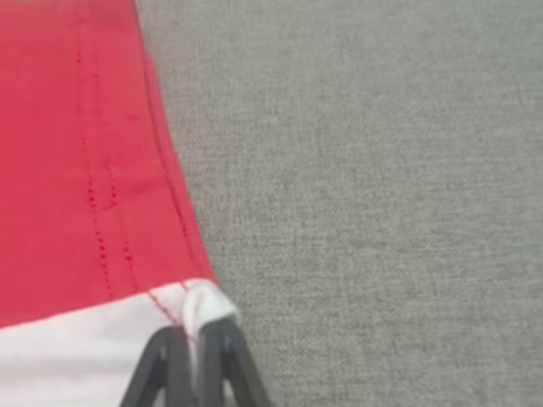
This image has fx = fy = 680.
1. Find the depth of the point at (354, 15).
The depth is 20.5 cm.
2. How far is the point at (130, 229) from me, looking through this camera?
About 15.3 cm.
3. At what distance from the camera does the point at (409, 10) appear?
About 20.6 cm from the camera.
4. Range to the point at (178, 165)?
It's 16.7 cm away.
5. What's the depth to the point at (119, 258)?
Maybe 14.8 cm.
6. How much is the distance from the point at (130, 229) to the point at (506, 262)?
Just about 8.2 cm.
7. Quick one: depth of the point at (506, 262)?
The point at (506, 262) sits about 15.0 cm away.
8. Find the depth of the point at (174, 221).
I'd estimate 15.4 cm.
